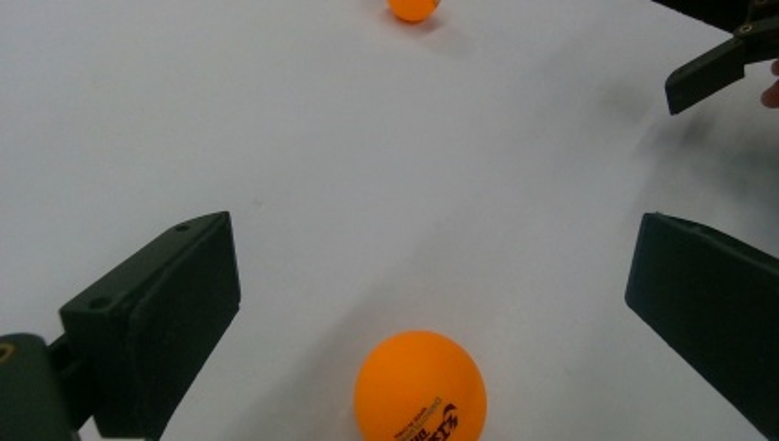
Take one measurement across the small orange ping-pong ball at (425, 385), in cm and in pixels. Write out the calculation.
True size ≈ 3.7 cm
Endpoints: (355, 385), (484, 385)
Size in pixels = 484 − 355 = 129 px
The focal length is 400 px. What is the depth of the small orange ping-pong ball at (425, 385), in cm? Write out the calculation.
Depth = focal length × true size / size in pixels = 400 × 3.7 / 129 = 11.5 cm
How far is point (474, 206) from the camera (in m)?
0.197
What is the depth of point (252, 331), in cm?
14.6
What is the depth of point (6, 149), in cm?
17.7
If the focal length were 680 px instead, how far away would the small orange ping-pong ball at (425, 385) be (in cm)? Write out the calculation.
Depth = focal length × true size / size in pixels = 680 × 3.7 / 129 = 19.5 cm
